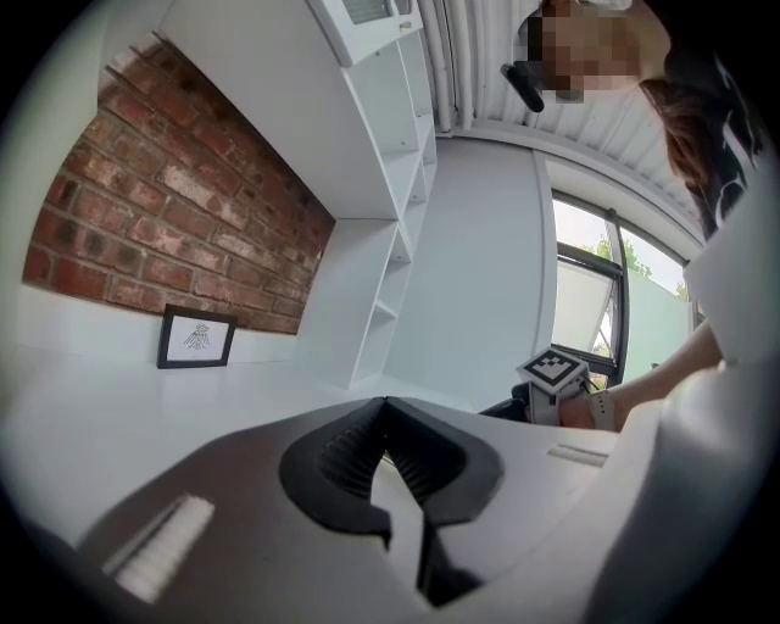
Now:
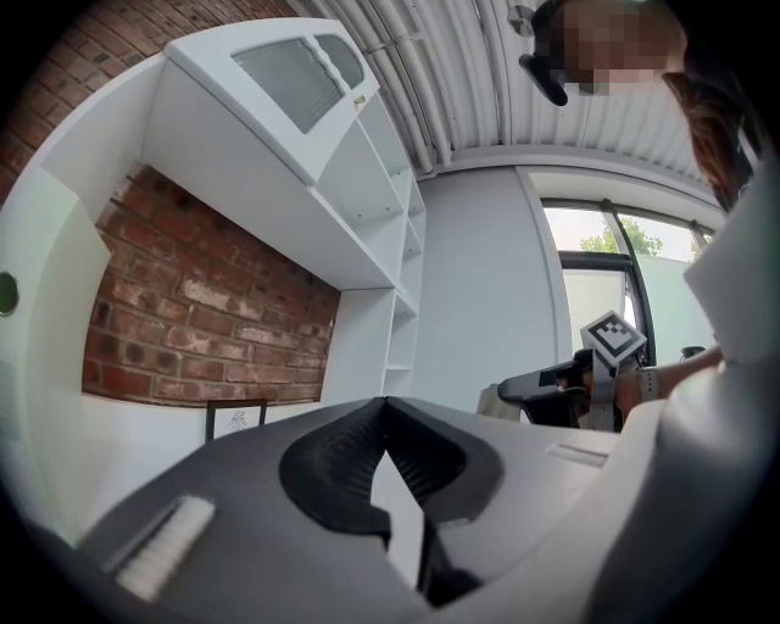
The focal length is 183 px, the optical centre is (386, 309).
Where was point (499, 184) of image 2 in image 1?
[514, 162]
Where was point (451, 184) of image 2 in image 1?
[466, 149]
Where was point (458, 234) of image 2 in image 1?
[464, 199]
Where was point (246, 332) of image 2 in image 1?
[225, 239]
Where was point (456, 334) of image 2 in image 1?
[443, 295]
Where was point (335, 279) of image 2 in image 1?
[334, 203]
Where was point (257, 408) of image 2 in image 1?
[224, 326]
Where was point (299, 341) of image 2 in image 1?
[281, 265]
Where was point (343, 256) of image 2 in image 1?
[352, 167]
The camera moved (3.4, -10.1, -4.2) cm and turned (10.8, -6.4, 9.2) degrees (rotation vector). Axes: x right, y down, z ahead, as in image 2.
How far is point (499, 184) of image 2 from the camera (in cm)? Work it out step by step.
Same point in image 1: (514, 162)
Lens distortion: too large to triangulate
Depth by eye ~ 126.3 cm
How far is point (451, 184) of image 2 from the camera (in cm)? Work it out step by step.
Same point in image 1: (466, 149)
Lens distortion: too large to triangulate
Depth by eye ~ 145.5 cm
